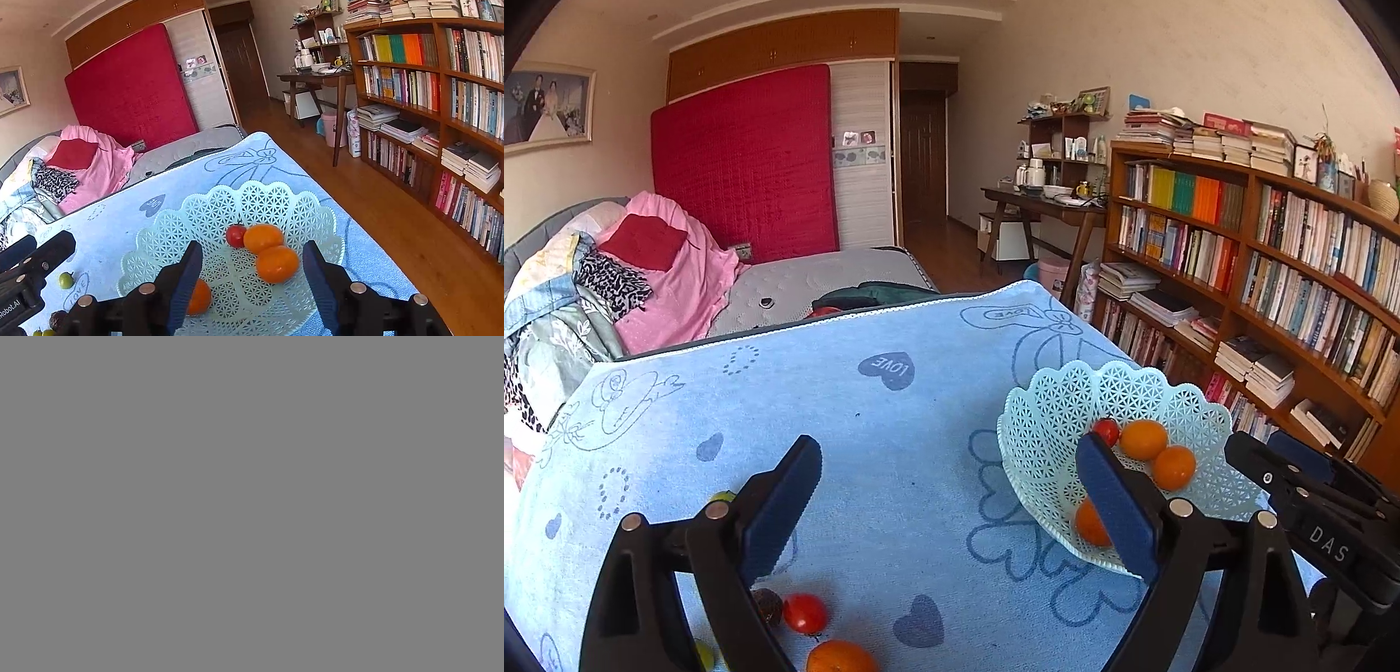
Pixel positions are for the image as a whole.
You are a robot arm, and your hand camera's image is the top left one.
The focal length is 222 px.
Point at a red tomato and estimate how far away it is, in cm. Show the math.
Location: (236, 235)
Edges: (233, 247), (236, 224)
Span in pixels = √((236 − 233)² + (247 − 224)²) = 23 px
Real span ≈ 2.8 cm
Distance = focal length × real span / span in pixels = 222 × 2.8 / 23 = 27.0 cm
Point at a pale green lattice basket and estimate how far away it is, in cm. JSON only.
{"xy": [167, 220], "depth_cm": 26.1}
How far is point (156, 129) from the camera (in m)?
2.794
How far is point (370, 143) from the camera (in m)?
1.565
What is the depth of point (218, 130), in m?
2.103
